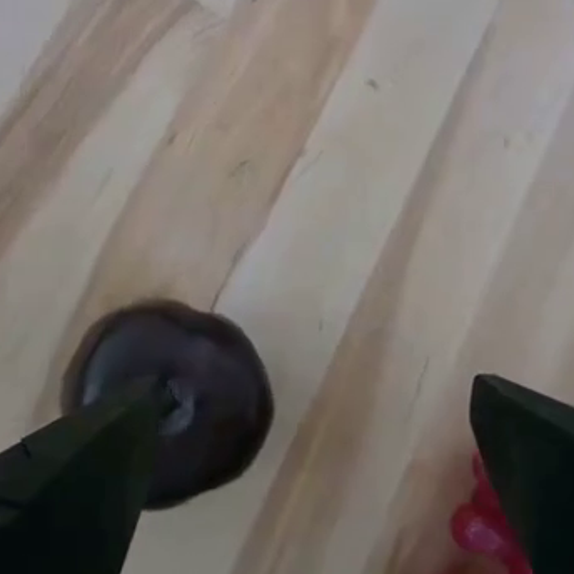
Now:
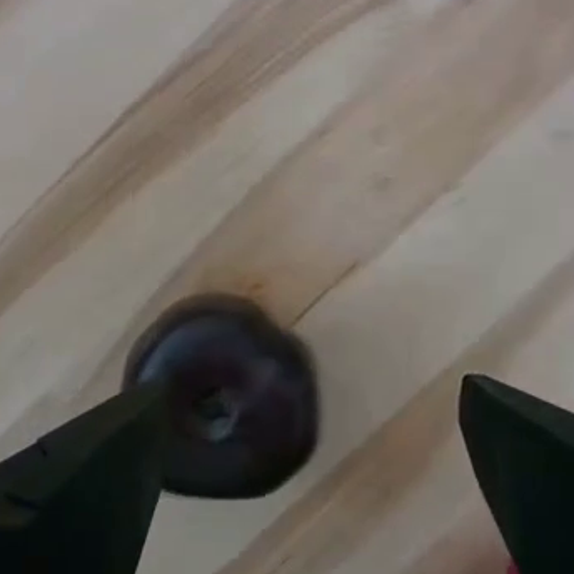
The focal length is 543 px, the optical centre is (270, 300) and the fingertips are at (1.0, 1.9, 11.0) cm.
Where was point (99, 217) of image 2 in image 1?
out of view
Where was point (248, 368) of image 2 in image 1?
[187, 356]
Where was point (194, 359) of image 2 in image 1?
[135, 354]
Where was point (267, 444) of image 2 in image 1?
[228, 424]
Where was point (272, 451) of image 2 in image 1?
[235, 430]
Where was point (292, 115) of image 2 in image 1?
[139, 128]
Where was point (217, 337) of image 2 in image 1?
[148, 335]
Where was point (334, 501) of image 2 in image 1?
[306, 471]
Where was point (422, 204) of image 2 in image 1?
[282, 175]
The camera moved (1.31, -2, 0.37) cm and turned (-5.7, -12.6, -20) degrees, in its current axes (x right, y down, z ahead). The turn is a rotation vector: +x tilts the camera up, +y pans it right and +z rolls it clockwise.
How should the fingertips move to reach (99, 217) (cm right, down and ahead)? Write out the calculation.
In image 1: out of view, so can't triangulate
Estimated depth ≈ 17.1 cm
Right of the camera = (x − centre x) × depth / focal length = (99 − 270) × 17.1 / 543 = -5.4 cm
Down from the camera = (y − centre y) × depth / focal length = (217 − 300) × 17.1 / 543 = -2.6 cm
From the fingertips = (right, down, depth) − fingertips = (-5.4, -2.6, 17.1) − (1.0, 1.9, 11.0) = (-6.4, -4.5, 6.1) cm
Would the fingertips close on that exact spot? no
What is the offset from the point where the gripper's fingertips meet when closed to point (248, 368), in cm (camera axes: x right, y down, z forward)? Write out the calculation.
In image 1: (187, 356)
Lens distortion: small
Without the rotation = (187, 356) rotated by (5.7, 12.6, 20) degrees = (300, 292)
Parallax in y = 292 − 368 = -76 px
Pixels from centre = 292 − 300 = -8 px
Depth = (focal length × move down − pixels from centre × move ahead) / parallax = (543 × (-2) − (-8) × 0.37) / (-76) = (-1086 − (-2.96)) / (-76) = -1083.04 / (-76) = 14.3 cm
Right of the camera = (x − centre x) × depth / focal length = (248 − 270) × 14.3 / 543 = -0.6 cm
Down from the camera = (y − centre y) × depth / focal length = (368 − 300) × 14.3 / 543 = 1.8 cm
From the fingertips = (right, down, depth) − fingertips = (-0.6, 1.8, 14.3) − (1.0, 1.9, 11.0) = (-1.6, -0.1, 3.3) cm
Would the fingertips close on that exact spot? no
